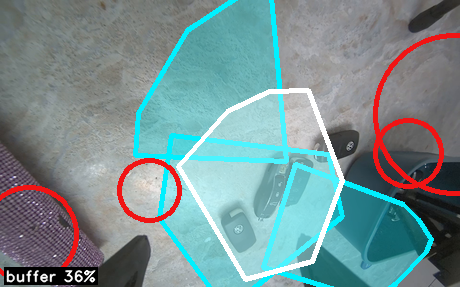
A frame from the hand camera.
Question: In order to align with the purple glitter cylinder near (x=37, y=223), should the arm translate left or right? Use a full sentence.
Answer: The purple glitter cylinder near (x=37, y=223) is positioned to the gripper's left.

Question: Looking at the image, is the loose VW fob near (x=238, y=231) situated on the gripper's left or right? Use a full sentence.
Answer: Compared with the jaws, the loose VW fob near (x=238, y=231) is off to the right.

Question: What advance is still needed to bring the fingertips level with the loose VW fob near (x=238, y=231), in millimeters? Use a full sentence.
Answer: Projected onto the approach axis, the distance from the fingertips to the loose VW fob near (x=238, y=231) comes to 75 millimetres.

